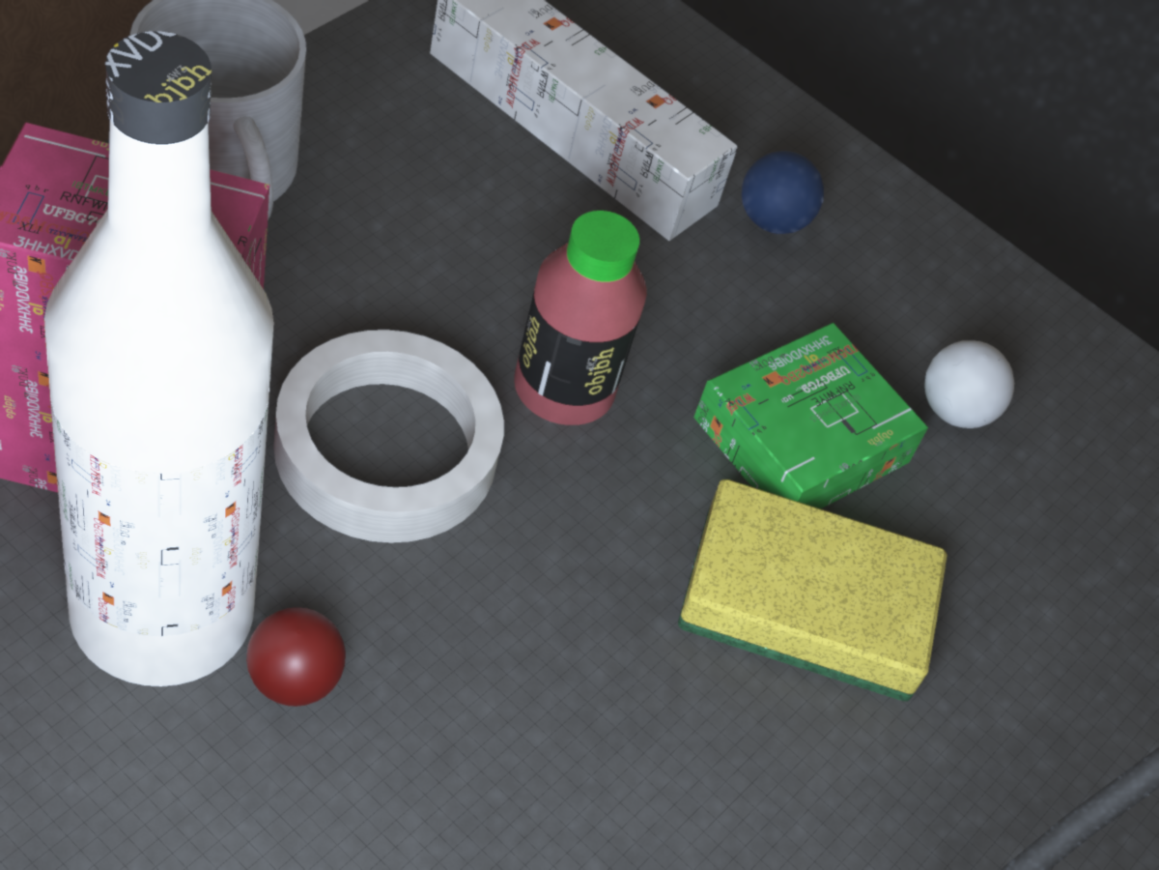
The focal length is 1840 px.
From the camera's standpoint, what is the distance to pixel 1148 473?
0.913m

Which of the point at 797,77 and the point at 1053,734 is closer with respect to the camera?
the point at 1053,734

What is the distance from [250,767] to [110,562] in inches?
4.33

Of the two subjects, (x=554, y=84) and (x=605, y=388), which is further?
(x=554, y=84)

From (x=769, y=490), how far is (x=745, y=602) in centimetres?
7.7

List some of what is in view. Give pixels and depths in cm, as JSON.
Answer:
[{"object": "sponge", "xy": [815, 591], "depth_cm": 80.3}]

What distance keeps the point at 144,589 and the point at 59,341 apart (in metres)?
0.123

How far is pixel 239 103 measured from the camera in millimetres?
850

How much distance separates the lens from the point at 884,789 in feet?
2.558

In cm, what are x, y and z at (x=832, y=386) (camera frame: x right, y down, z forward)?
(12.0, -2.3, 87.1)

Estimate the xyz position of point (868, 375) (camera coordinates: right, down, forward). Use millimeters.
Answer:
(138, -28, 879)

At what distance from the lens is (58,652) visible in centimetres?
75.0

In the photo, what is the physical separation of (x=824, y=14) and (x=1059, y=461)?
0.459 metres

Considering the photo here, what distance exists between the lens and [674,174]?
3.016 feet

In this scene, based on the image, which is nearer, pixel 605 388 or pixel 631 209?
pixel 605 388

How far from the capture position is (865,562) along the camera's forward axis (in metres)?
0.817

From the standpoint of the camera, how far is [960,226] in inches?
39.21

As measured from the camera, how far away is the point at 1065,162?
117.6 centimetres
